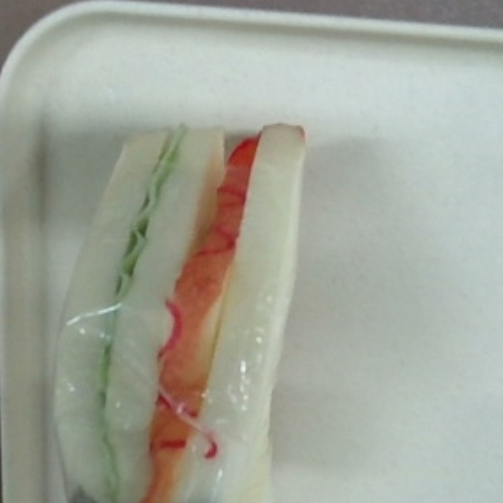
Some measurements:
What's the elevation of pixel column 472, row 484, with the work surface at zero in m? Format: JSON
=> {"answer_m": 0.000}
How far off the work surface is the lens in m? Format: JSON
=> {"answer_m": 0.207}
